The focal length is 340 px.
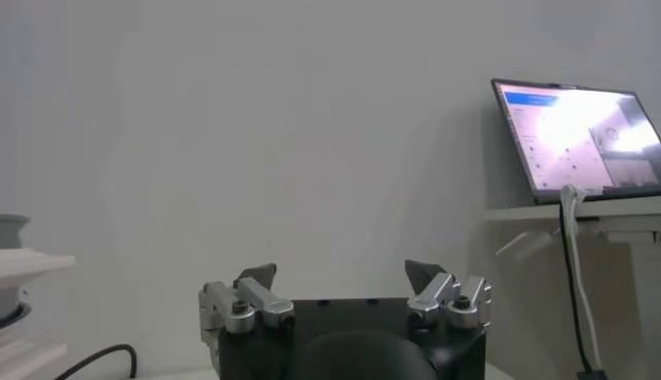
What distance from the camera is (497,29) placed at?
675 millimetres

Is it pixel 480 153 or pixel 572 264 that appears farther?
pixel 480 153

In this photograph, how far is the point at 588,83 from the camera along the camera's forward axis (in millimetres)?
713

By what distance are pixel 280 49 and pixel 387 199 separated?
12.46 inches

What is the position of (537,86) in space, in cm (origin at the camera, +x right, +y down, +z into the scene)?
(38.7, -20.7, 63.7)

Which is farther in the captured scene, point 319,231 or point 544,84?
point 544,84

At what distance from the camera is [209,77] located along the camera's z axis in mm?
548

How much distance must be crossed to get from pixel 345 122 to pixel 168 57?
0.302 meters

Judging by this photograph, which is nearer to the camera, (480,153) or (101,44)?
(101,44)

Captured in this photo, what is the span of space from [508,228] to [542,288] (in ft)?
0.457

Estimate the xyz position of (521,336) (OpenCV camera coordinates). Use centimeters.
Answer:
(34.1, 25.4, 61.2)

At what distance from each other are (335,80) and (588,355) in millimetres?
527

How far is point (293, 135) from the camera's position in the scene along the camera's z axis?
0.570m

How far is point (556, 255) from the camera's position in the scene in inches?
25.18

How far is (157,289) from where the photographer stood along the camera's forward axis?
0.505 meters

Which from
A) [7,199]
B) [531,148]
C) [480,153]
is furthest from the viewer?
[480,153]

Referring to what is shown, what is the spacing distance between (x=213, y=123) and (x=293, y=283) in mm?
287

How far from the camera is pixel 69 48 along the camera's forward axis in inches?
19.85

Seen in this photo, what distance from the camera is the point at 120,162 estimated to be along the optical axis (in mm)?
509

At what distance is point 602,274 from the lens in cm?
62.6

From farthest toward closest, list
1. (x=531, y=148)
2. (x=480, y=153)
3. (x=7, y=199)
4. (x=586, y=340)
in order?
(x=480, y=153), (x=531, y=148), (x=7, y=199), (x=586, y=340)

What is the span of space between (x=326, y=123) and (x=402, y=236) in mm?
235

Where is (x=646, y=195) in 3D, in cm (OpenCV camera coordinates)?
(54.4, -0.1, 58.5)
